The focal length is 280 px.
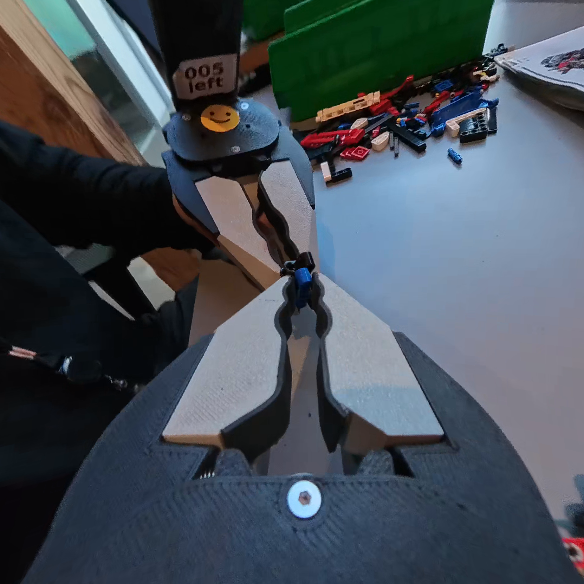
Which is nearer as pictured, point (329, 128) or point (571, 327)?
point (571, 327)

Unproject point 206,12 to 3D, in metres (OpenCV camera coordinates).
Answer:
(-0.041, -0.136, 0.147)

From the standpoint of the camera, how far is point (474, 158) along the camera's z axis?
0.267 metres

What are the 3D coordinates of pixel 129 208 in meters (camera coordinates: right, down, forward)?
(-0.184, -0.095, 0.338)

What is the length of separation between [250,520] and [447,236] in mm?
233

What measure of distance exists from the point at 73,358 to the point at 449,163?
392mm

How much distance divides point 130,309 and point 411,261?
19.26 inches

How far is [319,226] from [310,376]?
0.522 feet

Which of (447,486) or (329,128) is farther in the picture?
(329,128)

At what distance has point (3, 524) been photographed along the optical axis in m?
0.188

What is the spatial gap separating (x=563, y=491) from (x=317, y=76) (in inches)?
19.36

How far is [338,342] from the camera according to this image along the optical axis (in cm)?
9.0

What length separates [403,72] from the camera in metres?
0.400

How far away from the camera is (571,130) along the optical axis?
243 mm

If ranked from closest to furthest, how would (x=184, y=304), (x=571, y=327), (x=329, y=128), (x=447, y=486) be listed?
1. (x=447, y=486)
2. (x=571, y=327)
3. (x=184, y=304)
4. (x=329, y=128)

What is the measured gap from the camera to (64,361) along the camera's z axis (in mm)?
246

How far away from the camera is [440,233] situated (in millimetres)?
226

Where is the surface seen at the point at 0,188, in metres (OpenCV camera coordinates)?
(-0.301, -0.106, 0.312)

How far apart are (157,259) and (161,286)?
53.8cm

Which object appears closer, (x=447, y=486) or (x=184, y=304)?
(x=447, y=486)

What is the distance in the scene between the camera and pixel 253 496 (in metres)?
0.049

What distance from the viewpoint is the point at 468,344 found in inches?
6.49

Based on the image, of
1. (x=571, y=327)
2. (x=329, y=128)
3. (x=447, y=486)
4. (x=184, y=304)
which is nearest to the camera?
(x=447, y=486)
